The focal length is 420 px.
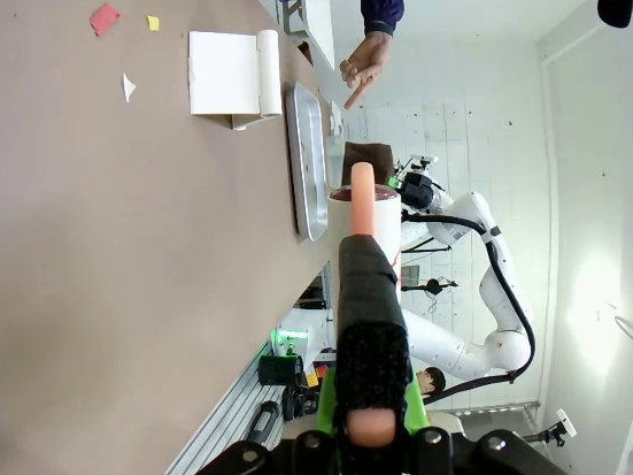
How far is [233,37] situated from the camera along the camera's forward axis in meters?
0.461

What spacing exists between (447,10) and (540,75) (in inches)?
44.90

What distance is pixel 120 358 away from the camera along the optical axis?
0.301 m

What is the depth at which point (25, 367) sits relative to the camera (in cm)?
20.3

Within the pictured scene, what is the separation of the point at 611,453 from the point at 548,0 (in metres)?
3.351

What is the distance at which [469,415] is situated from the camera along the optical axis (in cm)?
394.2

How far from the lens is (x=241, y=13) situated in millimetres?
608

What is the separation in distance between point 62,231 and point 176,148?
189 millimetres

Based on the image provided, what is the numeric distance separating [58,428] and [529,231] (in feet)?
13.102

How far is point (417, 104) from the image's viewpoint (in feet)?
12.108

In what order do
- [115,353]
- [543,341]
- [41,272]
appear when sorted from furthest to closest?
1. [543,341]
2. [115,353]
3. [41,272]

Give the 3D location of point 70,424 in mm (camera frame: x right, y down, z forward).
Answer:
(-171, 125, 231)

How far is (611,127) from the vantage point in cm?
223.7

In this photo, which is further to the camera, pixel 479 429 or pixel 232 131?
pixel 479 429

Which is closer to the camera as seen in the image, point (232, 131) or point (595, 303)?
point (232, 131)

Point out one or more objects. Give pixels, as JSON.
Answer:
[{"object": "pink-handled white roller", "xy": [365, 219]}]

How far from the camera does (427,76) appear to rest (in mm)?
3621

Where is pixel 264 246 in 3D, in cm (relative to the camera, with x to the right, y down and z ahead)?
(-8.6, 1.5, 69.0)
